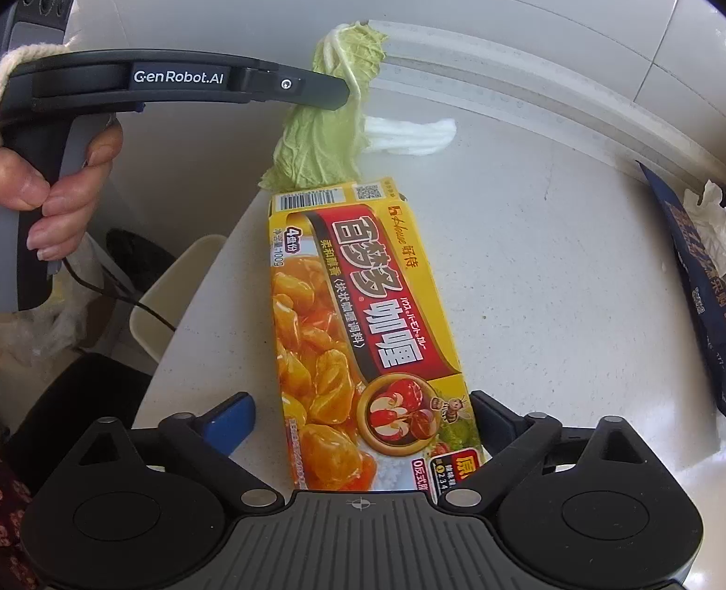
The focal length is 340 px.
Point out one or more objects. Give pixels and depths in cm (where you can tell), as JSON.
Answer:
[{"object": "cream chair", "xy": [174, 290], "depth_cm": 51.2}, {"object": "yellow curry box", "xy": [361, 326], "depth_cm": 12.5}, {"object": "leaf", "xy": [322, 136]}]

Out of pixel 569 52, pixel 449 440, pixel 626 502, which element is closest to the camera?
pixel 626 502

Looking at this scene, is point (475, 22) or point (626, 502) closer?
point (626, 502)

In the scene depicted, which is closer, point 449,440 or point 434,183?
point 449,440

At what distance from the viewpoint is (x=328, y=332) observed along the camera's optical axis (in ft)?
0.41

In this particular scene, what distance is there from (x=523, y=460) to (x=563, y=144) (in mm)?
287

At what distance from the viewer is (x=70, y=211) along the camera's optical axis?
5.53 inches

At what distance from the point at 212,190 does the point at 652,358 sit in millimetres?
653

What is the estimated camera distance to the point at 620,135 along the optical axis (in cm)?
23.8

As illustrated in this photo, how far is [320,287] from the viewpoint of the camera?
0.437ft

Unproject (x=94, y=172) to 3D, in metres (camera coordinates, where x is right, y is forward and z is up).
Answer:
(-0.146, 0.141, 0.070)

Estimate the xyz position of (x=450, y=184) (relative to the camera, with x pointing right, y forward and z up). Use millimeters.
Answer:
(56, 215, 72)

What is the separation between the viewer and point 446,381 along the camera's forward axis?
0.12 meters

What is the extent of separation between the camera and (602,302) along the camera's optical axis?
0.584ft

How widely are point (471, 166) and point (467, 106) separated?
0.09m

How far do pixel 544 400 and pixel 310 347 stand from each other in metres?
0.12

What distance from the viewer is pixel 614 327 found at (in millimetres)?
171

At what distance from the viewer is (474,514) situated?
0.05m
